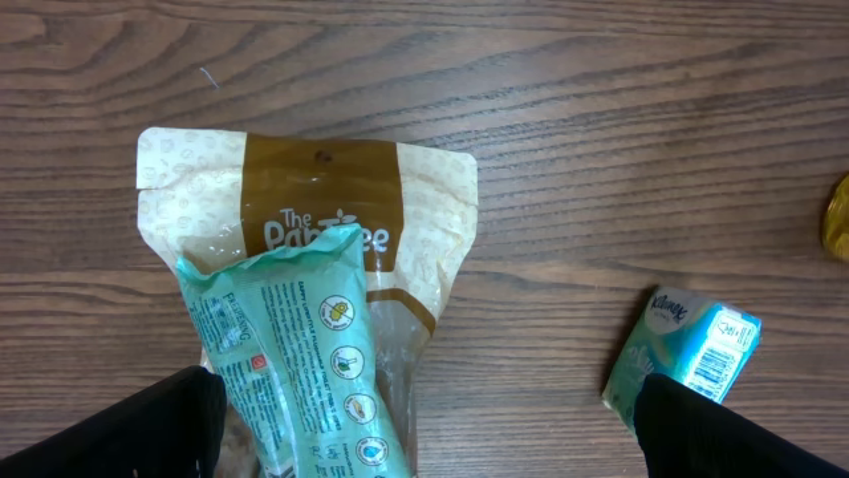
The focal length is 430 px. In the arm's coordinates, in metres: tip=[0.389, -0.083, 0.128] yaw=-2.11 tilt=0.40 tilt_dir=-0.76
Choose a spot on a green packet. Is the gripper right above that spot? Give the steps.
Green packet: at (279, 311)
Where the gripper would land: (402, 298)
Offset right in the picture ≈ -0.047 m
Offset up in the picture ≈ 0.002 m
Picture right, in the arm's axes = (cos(yaw), sin(yaw)) = (cos(-2.11), sin(-2.11)) = (-0.513, -0.858)
Picture up, in the arm's axes = (-sin(yaw), cos(yaw)) = (0.858, -0.513)
Move = offset right · picture right + offset up · picture up = -0.047 · (-0.513, -0.858) + 0.002 · (0.858, -0.513) = (0.026, 0.039) m
New position = tip + move = (0.389, -0.083) + (0.026, 0.039) = (0.415, -0.044) m
Length of the move = √(0.026² + 0.039²) = 0.047 m
Lined up (within 0.02 m)? 0.047 ≥ 0.02, so no
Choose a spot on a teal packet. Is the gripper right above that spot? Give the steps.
Teal packet: at (694, 337)
Where the gripper would land: (402, 298)
Offset right in the picture ≈ 0.132 m
Offset up in the picture ≈ -0.016 m
Picture right, in the arm's axes = (cos(yaw), sin(yaw)) = (cos(-2.11), sin(-2.11)) = (-0.513, -0.858)
Picture up, in the arm's axes = (-sin(yaw), cos(yaw)) = (0.858, -0.513)
Move = offset right · picture right + offset up · picture up = 0.132 · (-0.513, -0.858) + (-0.016) · (0.858, -0.513) = (-0.081, -0.105) m
New position = tip + move = (0.389, -0.083) + (-0.081, -0.105) = (0.308, -0.188) m
Length of the move = √((-0.081)² + (-0.105)²) = 0.133 m
Lined up (within 0.02 m)? 0.133 ≥ 0.02, so no
